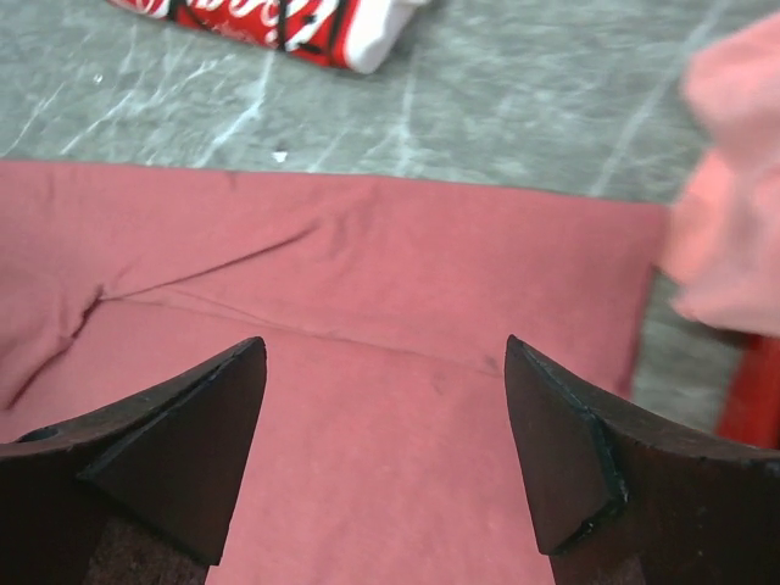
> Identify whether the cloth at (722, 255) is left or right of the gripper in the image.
Right.
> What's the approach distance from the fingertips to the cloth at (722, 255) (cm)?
7.9 cm.
